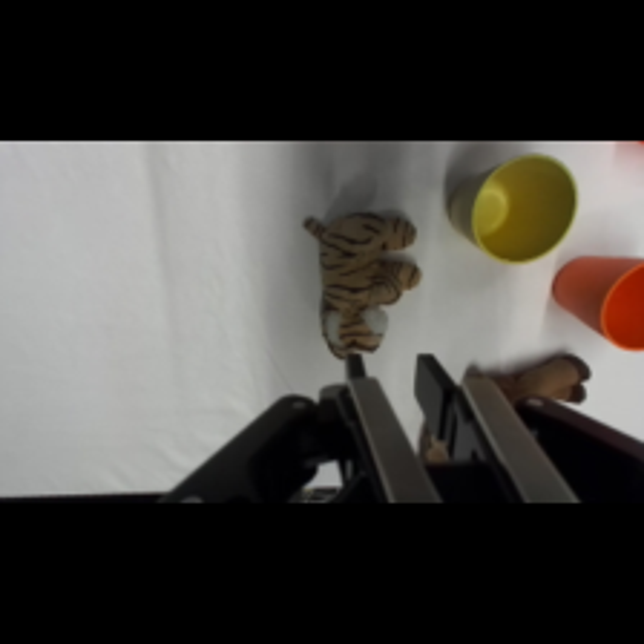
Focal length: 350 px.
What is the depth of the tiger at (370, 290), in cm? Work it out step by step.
Physical span: about 11.8 cm
Edge pixels: (358, 214), (379, 342)
Apparent span = sqrt((379 - 358)^2 + (342 - 214)^2) = 130 px
Distance = focal length * physical span / apparent span = 350 * 11.8 / 130 = 31.8 cm
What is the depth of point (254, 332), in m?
0.381
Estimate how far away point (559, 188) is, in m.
0.277
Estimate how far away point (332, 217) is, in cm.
34.5
